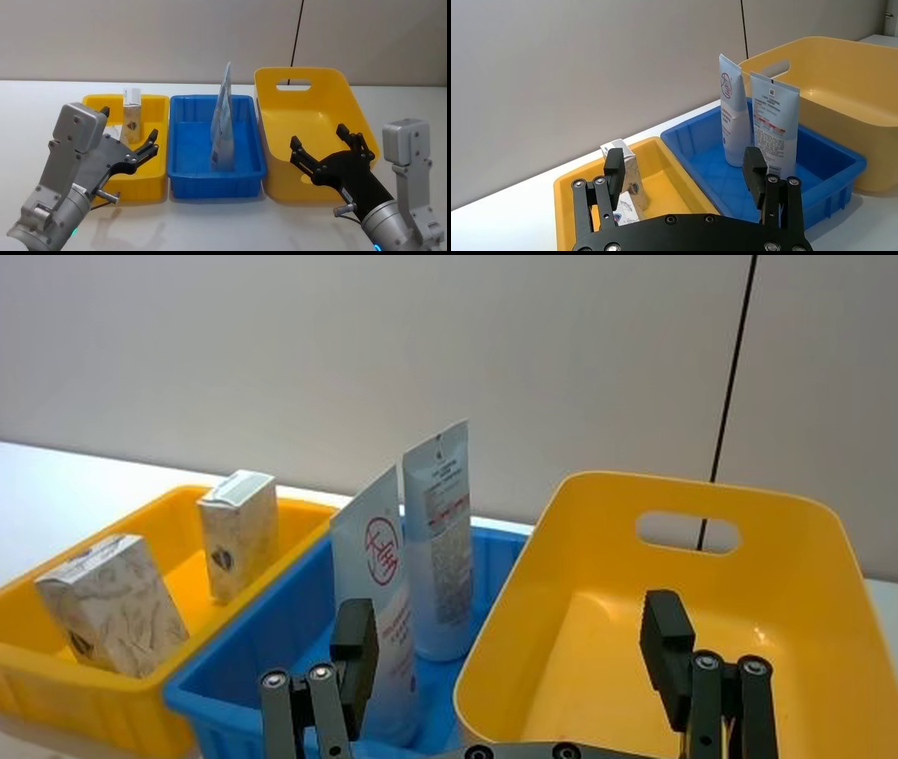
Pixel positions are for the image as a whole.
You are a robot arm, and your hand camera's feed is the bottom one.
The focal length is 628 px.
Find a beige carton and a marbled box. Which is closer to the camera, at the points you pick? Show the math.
Beige carton: pixel (236, 531), depth ≈ 47.3 cm
Marbled box: pixel (112, 605), depth ≈ 39.3 cm
Comparison: 39.3 < 47.3
Closer: marbled box
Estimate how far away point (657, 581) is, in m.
0.526
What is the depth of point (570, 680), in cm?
46.0
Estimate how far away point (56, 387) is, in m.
0.789
